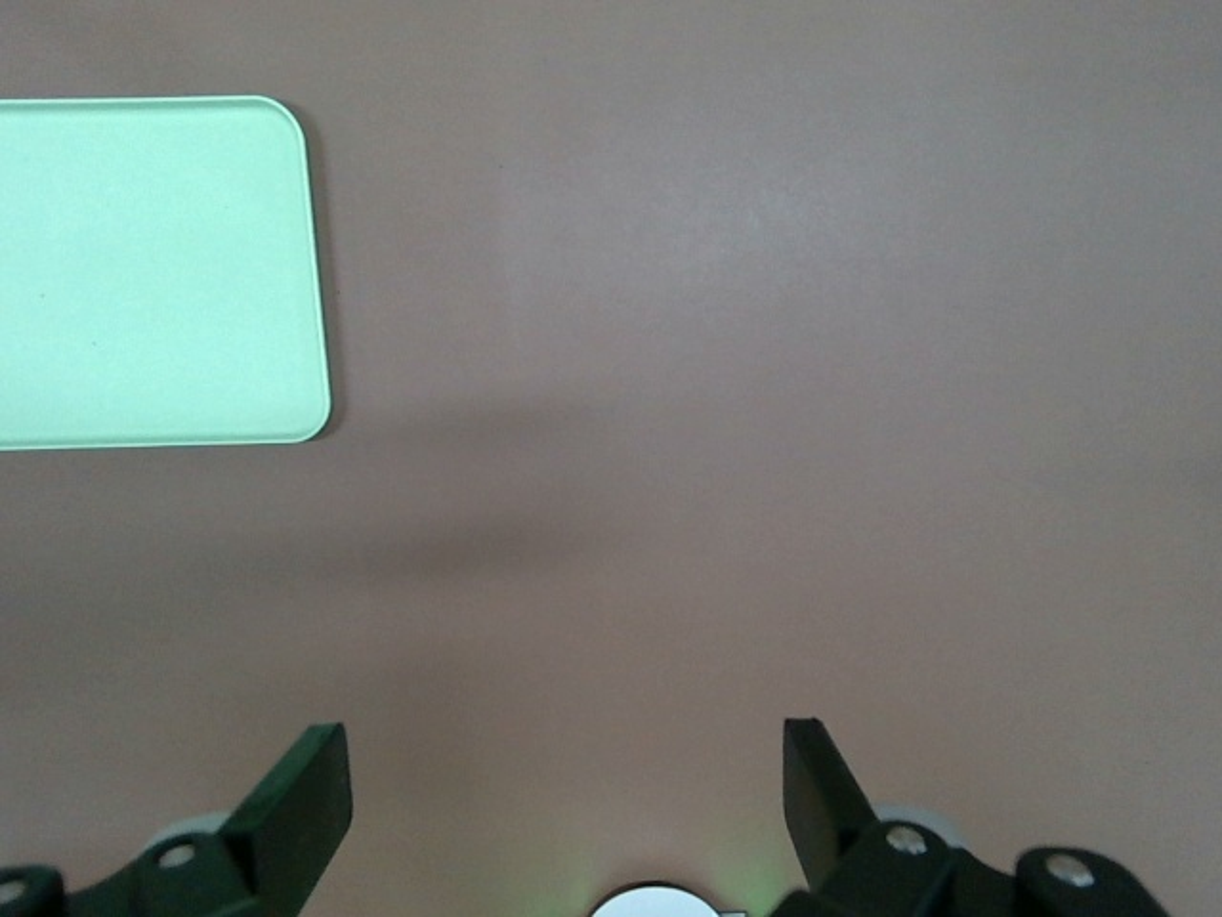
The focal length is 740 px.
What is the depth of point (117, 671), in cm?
66.0
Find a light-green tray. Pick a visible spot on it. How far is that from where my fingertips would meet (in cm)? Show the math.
Where the fingertips would meet: pixel (567, 730), depth ≈ 16.4 cm
Light-green tray: pixel (163, 310), depth ≈ 58.9 cm
Forward = object depth - fingertip depth = 58.9 - 16.4 = 42.5 cm
Right of the fingertips ≈ -35.3 cm
Down from the fingertips ≈ -18.1 cm
Total distance = √(forward² + right² + down²) = √(42.5² + (-35.3)² + (-18.1)²) = 58.1 cm
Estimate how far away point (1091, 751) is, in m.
0.683
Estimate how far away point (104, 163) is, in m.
0.566
